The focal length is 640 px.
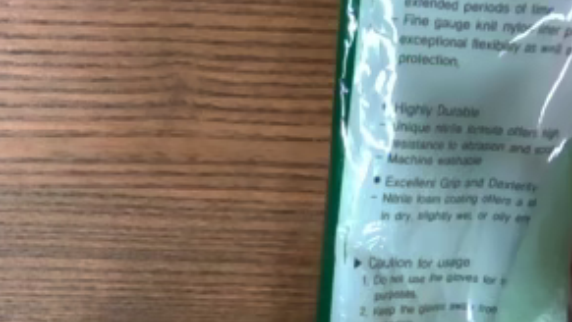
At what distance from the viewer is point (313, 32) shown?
0.143m

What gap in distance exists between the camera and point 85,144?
0.141 meters

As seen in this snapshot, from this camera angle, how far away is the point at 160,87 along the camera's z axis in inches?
5.56

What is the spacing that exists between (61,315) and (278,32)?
0.271 feet

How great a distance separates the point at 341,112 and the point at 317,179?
20 millimetres

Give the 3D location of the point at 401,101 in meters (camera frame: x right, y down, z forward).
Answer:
(0.023, -0.012, 0.133)

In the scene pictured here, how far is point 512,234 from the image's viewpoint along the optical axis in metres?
0.142

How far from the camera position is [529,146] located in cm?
13.9

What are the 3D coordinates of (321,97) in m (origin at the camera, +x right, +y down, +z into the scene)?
(0.008, -0.014, 0.146)

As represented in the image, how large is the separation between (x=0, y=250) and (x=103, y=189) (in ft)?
0.093

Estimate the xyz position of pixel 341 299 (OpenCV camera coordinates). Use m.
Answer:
(0.012, 0.030, 0.138)

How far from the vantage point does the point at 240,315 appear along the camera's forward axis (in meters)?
0.151

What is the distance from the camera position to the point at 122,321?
0.148m

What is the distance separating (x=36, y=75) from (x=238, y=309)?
0.071 m

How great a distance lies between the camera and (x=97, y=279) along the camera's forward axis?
14.6 cm

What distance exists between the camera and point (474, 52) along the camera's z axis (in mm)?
133

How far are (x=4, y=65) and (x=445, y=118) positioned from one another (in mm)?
94

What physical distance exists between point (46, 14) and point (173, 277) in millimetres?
65
